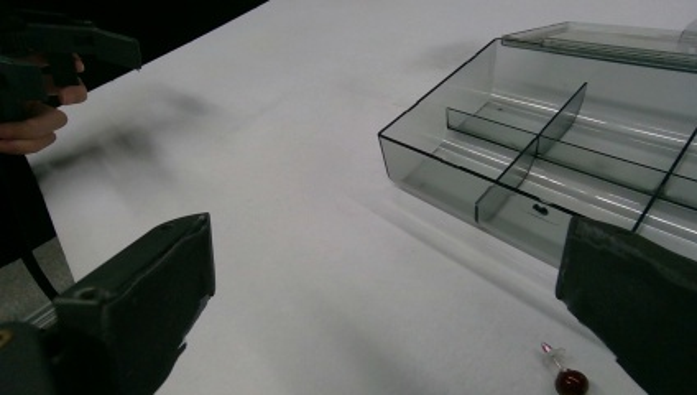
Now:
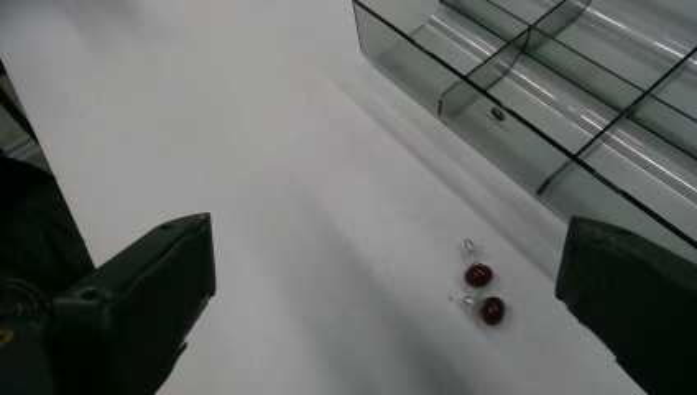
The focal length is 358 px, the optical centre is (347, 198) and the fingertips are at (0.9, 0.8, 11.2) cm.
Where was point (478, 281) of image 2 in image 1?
[575, 391]
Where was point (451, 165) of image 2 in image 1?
[498, 269]
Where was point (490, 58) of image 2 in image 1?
[510, 166]
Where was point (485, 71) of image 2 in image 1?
[509, 176]
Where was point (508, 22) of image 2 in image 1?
[515, 135]
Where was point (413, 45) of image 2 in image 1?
[438, 161]
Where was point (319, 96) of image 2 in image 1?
[353, 220]
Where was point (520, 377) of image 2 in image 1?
out of view
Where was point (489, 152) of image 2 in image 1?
[534, 250]
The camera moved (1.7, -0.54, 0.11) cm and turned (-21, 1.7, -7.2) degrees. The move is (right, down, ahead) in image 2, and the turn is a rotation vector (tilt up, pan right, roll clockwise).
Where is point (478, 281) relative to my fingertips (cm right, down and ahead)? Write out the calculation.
Match in image 1: (575, 391)
Lens distortion: small
Without the rotation = (575, 391) rotated by (21, -1.7, 7.2) degrees = (519, 264)
Shift in x = 519 - 478 = 41 px
Pixels from centre = 519 - 347 = 172 px
Depth = (focal length * move right - pixels from centre * move ahead) / shift = (358 * 1.7 - 172 * 0.11) / 41 = (608.6 - 18.92) / 41 = 589.68 / 41 = 14.4 cm
Right of the camera = (x - centre x) * depth / focal length = (478 - 347) * 14.4 / 358 = 5.3 cm
Down from the camera = (y - centre y) * depth / focal length = (281 - 198) * 14.4 / 358 = 3.3 cm
From the fingertips = (right, down, depth) - fingertips = (5.3, 3.3, 14.4) - (0.9, 0.8, 11.2) = (4.4, 2.5, 3.2) cm
Would closing now pinch that exact spot? no
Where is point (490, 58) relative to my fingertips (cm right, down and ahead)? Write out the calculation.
Match in image 1: (510, 166)
Lens distortion: small
Without the rotation = (510, 166) rotated by (21, -1.7, 7.2) degrees = (524, 48)
Shift in x = 524 - 490 = 34 px
Pixels from centre = 524 - 347 = 177 px
Depth = (focal length * move right - pixels from centre * move ahead) / shift = (358 * 1.7 - 177 * 0.11) / 34 = (608.6 - 19.47) / 34 = 589.13 / 34 = 17.3 cm
Right of the camera = (x - centre x) * depth / focal length = (490 - 347) * 17.3 / 358 = 6.9 cm
Down from the camera = (y - centre y) * depth / focal length = (58 - 198) * 17.3 / 358 = -6.8 cm
From the fingertips = (right, down, depth) - fingertips = (6.9, -6.8, 17.3) - (0.9, 0.8, 11.2) = (6.0, -7.6, 6.1) cm
Would closing now pinch that exact spot? no
